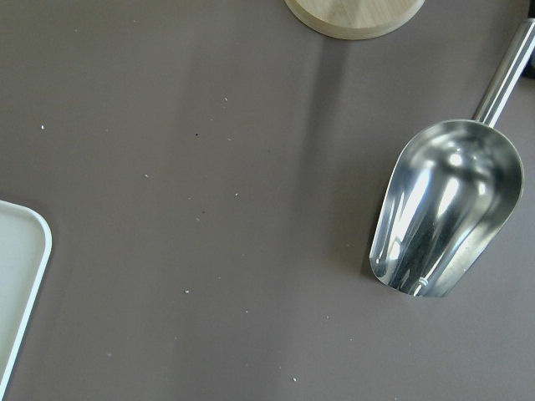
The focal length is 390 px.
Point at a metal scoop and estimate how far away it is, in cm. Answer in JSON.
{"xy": [454, 191], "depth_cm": 31.8}
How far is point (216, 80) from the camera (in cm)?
36.9
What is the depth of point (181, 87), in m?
0.370
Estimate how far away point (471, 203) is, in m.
0.312
